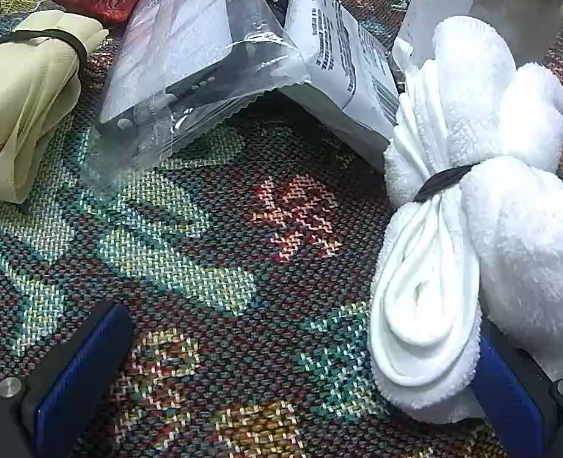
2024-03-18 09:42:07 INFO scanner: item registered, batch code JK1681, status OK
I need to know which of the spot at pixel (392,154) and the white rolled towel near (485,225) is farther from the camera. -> the spot at pixel (392,154)
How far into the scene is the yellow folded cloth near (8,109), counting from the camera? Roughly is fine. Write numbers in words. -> ninety-eight millimetres
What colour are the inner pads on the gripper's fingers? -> The inner pads on the gripper's fingers are blue.
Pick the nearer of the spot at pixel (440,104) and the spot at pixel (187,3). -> the spot at pixel (440,104)
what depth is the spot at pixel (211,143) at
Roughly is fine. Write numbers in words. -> one hundred fifty-four millimetres
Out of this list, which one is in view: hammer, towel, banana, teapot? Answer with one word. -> Towel
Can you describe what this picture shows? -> A gripper is over a patterned woven fabric, with a fluffy white bundle held by a black band, a pale yellow folded cloth and some plastic-wrapped packages lying on it.
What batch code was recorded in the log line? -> The batch code recorded was JK1681.
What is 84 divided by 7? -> It is 12.
